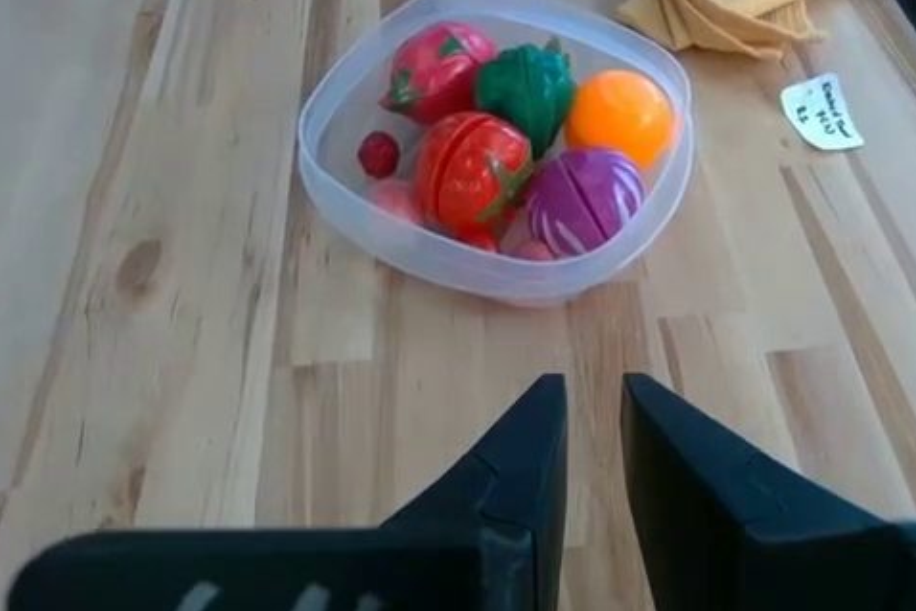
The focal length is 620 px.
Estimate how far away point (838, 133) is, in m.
0.374
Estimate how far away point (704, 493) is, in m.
0.065
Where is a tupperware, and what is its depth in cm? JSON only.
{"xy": [495, 16], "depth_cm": 34.9}
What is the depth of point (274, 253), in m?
0.302
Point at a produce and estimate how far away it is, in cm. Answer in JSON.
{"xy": [443, 52], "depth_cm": 30.7}
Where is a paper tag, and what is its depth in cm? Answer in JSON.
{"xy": [813, 102], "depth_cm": 38.6}
